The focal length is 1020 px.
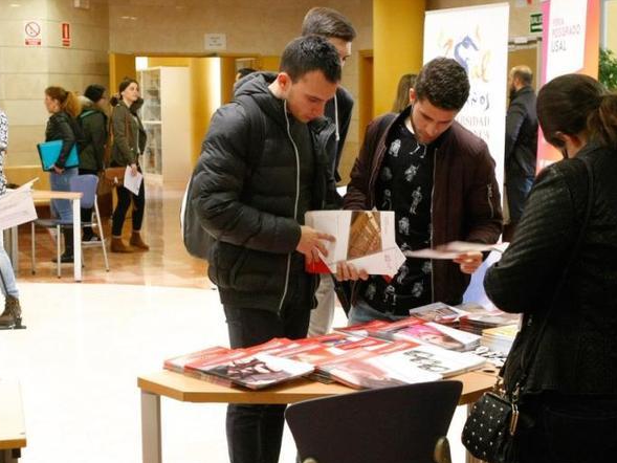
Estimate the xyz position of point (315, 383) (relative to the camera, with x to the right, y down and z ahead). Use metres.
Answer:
(0.02, 0.39, 2.63)

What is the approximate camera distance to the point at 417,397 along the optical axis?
2.34 m

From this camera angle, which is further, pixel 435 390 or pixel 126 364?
pixel 126 364

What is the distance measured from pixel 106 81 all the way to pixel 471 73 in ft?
28.7

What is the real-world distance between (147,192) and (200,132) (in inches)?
108

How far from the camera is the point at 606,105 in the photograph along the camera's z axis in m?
2.23

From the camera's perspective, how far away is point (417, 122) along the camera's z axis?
11.1ft

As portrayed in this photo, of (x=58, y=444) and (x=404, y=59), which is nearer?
(x=58, y=444)

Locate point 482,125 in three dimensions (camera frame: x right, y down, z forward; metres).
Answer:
(1.10, -0.68, 6.58)

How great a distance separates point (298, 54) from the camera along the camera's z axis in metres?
3.08

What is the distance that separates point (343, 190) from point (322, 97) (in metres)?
1.73

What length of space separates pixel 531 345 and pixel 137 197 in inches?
337

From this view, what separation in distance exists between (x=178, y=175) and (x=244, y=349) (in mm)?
17152

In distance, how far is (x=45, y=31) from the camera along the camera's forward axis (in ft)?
43.0

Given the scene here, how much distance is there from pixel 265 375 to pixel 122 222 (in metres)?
8.20

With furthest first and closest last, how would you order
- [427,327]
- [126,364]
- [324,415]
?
[126,364] → [427,327] → [324,415]

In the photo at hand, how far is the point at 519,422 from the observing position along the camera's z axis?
228 cm

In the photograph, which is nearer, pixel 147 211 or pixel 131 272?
pixel 131 272

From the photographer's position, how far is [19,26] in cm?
1297

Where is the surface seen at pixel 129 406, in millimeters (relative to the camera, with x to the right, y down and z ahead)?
(-896, 878, 5084)

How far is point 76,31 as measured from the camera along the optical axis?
45.1 feet

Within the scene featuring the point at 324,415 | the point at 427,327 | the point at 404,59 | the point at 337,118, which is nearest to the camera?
the point at 324,415

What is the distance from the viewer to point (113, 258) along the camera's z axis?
1018 cm
